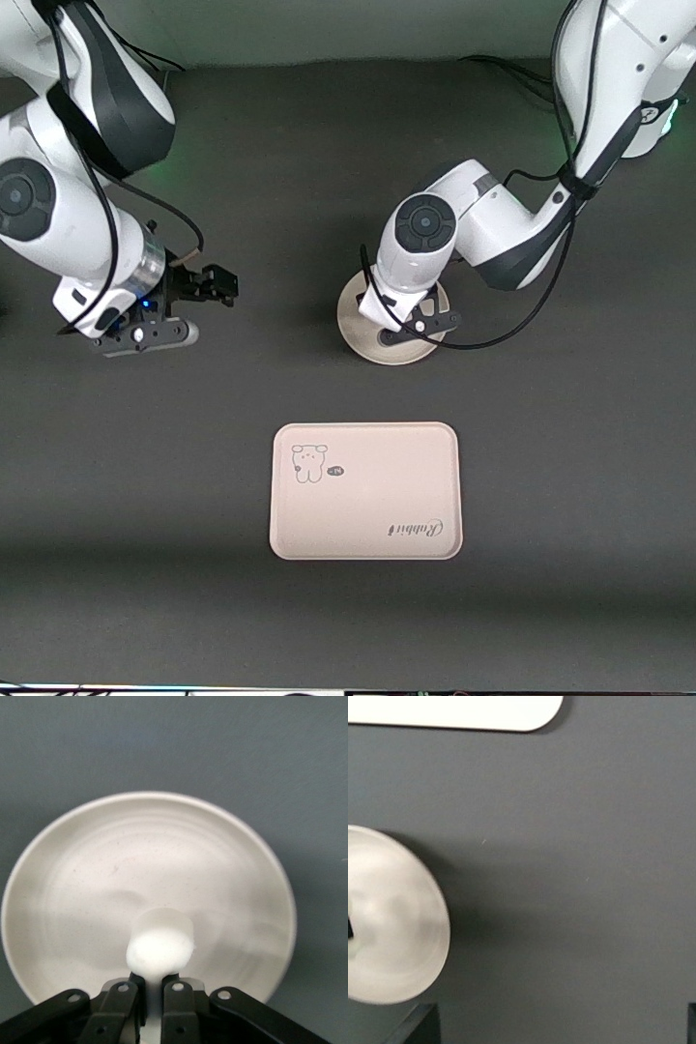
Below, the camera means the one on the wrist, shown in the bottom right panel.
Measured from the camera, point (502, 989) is 47cm away.
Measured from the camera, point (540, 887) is 42cm away.
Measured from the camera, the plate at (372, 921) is 49cm away.
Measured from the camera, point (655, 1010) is 42cm away.
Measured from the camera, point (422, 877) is 45cm away.
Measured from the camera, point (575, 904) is 41cm away.
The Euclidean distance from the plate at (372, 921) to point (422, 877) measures 9cm.
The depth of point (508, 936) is 45cm.
